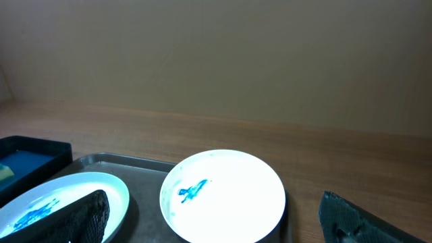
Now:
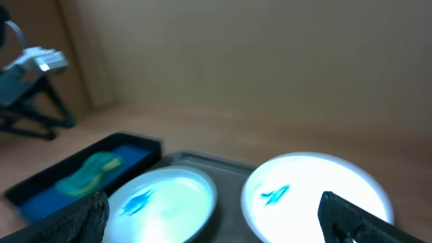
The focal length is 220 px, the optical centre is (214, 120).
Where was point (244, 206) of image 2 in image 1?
[162, 204]
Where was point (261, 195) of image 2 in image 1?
[180, 191]
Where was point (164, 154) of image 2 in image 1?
[74, 158]
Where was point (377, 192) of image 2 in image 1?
[278, 178]
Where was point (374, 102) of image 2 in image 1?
[281, 101]
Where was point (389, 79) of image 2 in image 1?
[290, 82]
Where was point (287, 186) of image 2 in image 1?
[206, 180]
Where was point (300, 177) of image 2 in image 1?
[217, 170]
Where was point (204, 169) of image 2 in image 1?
[121, 170]
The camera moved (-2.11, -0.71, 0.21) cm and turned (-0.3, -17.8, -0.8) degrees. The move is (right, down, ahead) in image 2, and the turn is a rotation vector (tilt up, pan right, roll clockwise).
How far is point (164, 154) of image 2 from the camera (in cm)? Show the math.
Same point in image 1: (74, 158)
Lens distortion: small
Without the rotation = (74, 158) rotated by (0.3, 17.8, 0.8) degrees = (156, 151)
Parallax in x = 156 - 164 = -8 px, too small to triangulate
Estimated depth: about 53.1 cm
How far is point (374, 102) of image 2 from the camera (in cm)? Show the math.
Same point in image 1: (281, 101)
Lens distortion: small
Without the rotation = (281, 101) rotated by (0.3, 17.8, 0.8) degrees = (367, 98)
Parallax in x = 367 - 374 = -7 px, too small to triangulate
Estimated depth: about 50.5 cm
